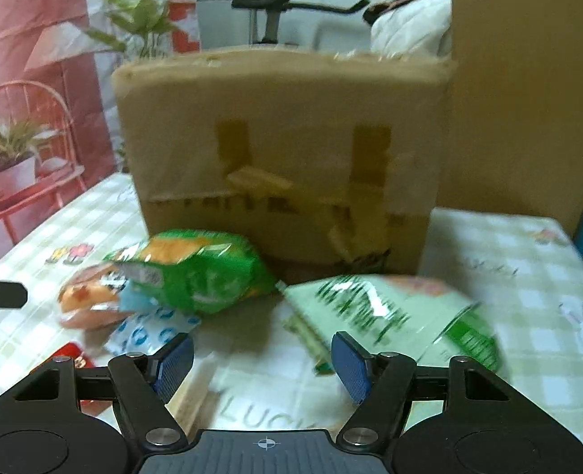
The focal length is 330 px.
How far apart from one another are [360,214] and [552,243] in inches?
14.66

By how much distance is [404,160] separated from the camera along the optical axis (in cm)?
25.1

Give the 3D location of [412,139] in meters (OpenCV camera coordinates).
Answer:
(0.094, -0.075, 0.241)

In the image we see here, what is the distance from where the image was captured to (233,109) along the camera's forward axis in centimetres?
25.6

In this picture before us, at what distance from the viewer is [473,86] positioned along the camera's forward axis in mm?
508

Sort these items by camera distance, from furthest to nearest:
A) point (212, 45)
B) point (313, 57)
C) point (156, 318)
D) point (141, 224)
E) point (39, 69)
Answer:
point (212, 45) > point (39, 69) > point (141, 224) > point (156, 318) > point (313, 57)

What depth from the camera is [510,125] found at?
1.613 ft

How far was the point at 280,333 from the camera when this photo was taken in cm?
29.8

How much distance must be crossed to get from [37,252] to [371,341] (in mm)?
513

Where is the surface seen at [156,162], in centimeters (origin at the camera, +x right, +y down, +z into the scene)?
(-12.9, -7.3, 30.0)

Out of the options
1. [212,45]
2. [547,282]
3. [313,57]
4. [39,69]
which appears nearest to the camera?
[313,57]

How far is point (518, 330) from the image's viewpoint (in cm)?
28.1

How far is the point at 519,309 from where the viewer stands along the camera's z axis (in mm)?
306

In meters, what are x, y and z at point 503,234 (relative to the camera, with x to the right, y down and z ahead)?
(0.318, -0.009, 0.432)

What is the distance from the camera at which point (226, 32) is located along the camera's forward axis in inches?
56.29

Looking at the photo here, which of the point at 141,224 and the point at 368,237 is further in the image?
the point at 141,224

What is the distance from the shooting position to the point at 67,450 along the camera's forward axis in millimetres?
41

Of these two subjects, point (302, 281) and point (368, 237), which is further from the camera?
point (302, 281)

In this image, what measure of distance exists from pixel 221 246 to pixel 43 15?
3.214 feet

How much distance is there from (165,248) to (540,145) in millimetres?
611

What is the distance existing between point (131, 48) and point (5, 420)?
1142 mm

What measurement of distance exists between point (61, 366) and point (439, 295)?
0.624 feet

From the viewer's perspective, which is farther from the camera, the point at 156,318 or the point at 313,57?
the point at 156,318
